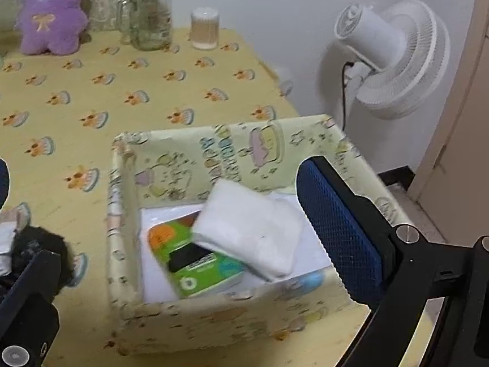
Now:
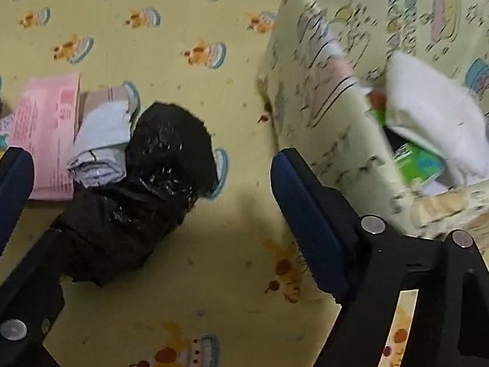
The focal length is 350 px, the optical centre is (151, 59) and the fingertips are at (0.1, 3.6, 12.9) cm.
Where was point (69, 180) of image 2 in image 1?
out of view
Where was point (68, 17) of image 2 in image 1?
out of view
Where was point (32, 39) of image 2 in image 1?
out of view
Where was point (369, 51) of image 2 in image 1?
[194, 181]
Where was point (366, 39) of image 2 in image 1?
[188, 174]
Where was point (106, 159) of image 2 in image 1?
out of view
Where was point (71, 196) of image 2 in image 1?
out of view
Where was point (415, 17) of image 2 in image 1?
[233, 152]
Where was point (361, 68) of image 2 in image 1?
[192, 192]
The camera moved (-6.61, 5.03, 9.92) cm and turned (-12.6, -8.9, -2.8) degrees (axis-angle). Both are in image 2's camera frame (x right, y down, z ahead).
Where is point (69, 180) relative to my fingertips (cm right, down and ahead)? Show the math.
Same point in image 1: out of view, so can't triangulate
Depth by eye ≈ 16.7 cm
Right of the camera ≈ -4.2 cm
Down from the camera ≈ 6.1 cm
From the fingertips = (right, down, depth) - fingertips = (-4.2, 6.1, 16.7) - (0.1, 3.6, 12.9) = (-4.3, 2.5, 3.8) cm
If I closed now, would that point be between the fingertips? no
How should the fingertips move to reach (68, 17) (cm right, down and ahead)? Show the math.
Same point in image 1: out of view, so can't triangulate
Depth by eye ≈ 35.4 cm
Right of the camera ≈ -8.6 cm
Down from the camera ≈ -4.3 cm
From the fingertips = (right, down, depth) - fingertips = (-8.6, -4.3, 35.4) - (0.1, 3.6, 12.9) = (-8.7, -7.9, 22.5) cm
If I closed now, would that point be between the fingertips? no
